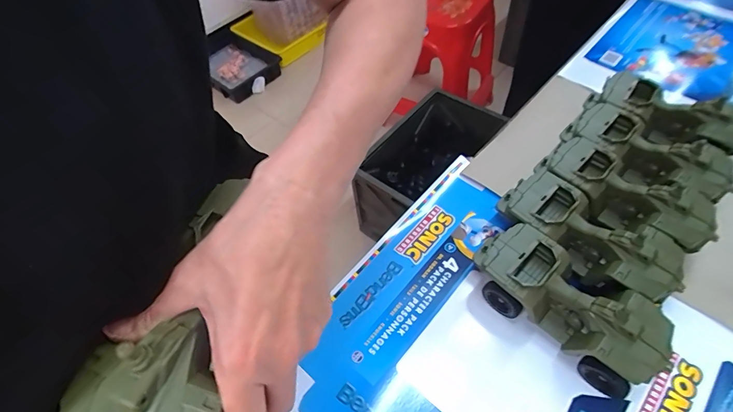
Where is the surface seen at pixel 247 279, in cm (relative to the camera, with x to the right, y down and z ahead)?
(-5.5, 3.4, 18.1)

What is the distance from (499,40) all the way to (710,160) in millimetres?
1407

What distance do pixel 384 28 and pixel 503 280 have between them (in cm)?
26.9

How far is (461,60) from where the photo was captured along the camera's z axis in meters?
1.39

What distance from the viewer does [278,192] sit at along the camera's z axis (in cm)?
19.2

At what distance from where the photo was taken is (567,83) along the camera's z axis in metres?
0.64

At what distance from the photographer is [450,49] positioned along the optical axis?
1276 mm

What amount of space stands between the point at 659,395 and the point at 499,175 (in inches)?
17.92

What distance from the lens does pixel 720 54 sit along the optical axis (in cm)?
67.8

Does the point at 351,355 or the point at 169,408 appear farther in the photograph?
the point at 351,355

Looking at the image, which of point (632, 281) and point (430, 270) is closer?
point (632, 281)

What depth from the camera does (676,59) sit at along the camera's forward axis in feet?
2.18

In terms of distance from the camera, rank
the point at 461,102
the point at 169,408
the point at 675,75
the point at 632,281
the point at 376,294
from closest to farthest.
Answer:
the point at 169,408 → the point at 632,281 → the point at 376,294 → the point at 675,75 → the point at 461,102

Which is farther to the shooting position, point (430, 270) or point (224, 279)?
point (430, 270)

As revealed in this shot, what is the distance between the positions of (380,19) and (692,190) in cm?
41.9

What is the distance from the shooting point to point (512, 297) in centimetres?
39.1

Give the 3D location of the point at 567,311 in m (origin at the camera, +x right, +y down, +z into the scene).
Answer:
(0.203, 0.106, 0.393)

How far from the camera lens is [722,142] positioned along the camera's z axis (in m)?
0.48

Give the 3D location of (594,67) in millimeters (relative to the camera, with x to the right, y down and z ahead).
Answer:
(394, -240, 672)

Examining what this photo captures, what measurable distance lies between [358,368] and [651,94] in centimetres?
54.4

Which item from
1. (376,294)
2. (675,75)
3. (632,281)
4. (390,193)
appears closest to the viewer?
(632,281)

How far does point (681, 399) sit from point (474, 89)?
1.48 m

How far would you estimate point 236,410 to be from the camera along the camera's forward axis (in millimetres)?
181
